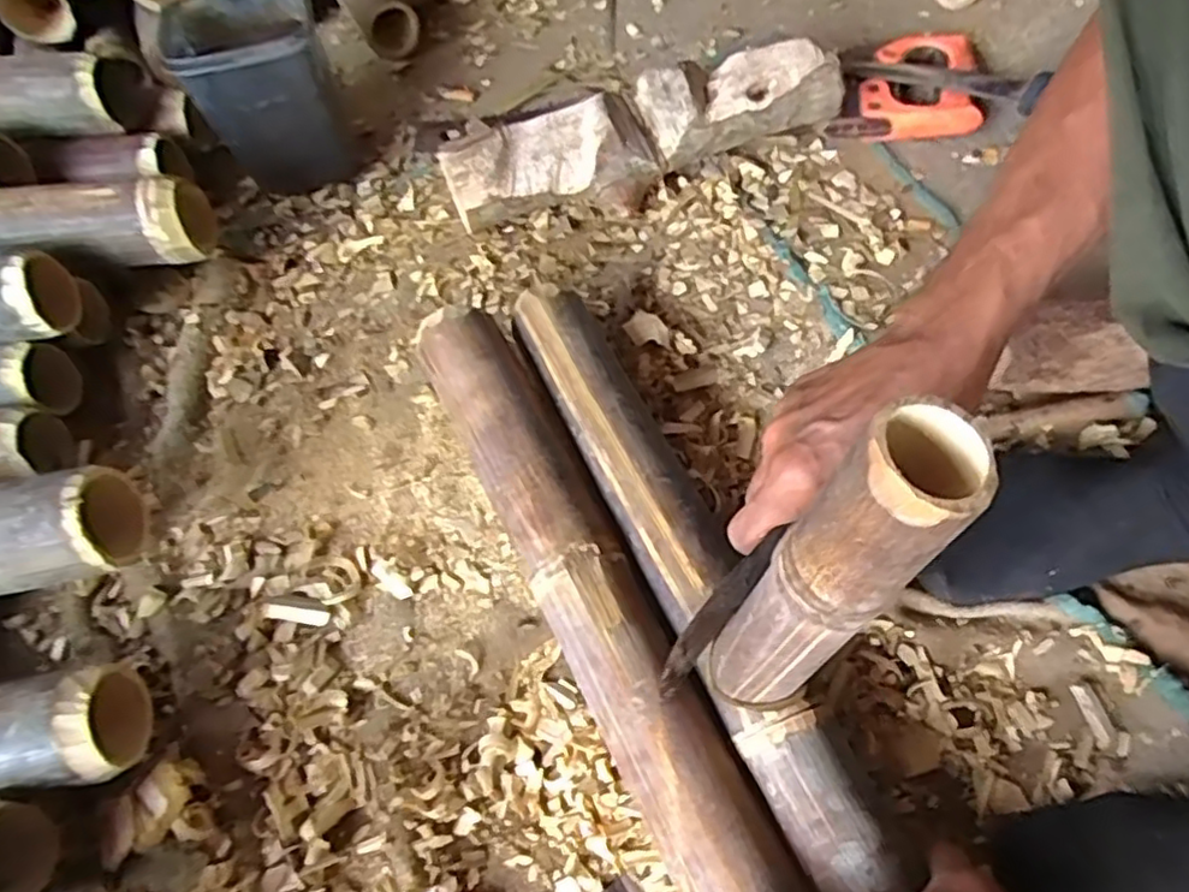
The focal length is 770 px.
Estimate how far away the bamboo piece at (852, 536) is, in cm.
34.7
